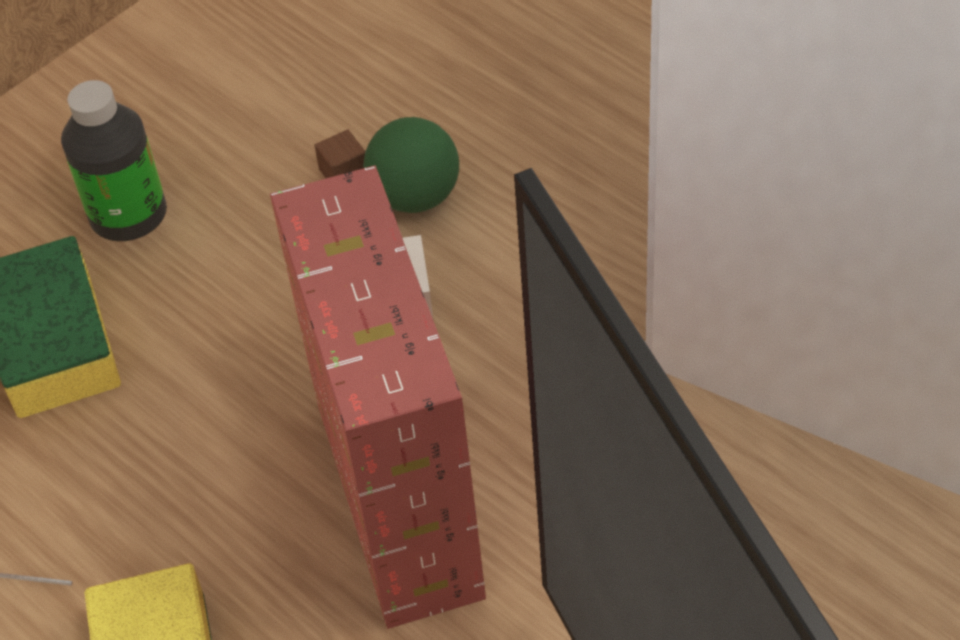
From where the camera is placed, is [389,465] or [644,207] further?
[644,207]

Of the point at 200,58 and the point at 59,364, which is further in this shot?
the point at 200,58

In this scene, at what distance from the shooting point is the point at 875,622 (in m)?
1.05

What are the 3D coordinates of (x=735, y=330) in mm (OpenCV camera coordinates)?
(156, 6, 1096)

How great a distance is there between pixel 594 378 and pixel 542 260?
53 mm

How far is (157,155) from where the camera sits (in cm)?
131.9

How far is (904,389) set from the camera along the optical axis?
1052 mm

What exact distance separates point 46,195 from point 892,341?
2.042 ft

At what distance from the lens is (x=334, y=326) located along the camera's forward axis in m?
0.94

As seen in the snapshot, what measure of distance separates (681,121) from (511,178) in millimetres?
313

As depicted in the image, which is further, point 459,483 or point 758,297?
point 758,297

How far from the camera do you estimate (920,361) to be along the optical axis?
1.03 metres

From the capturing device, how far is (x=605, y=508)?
79.3 centimetres

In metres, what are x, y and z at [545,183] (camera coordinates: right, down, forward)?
(0.047, -0.097, 1.278)

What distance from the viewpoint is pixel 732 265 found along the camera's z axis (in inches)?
41.41

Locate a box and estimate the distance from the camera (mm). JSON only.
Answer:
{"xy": [383, 394], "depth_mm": 915}

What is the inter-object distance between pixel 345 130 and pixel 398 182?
85mm

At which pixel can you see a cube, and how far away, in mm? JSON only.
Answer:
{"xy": [339, 154], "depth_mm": 1270}

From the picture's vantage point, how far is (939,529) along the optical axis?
1086 mm
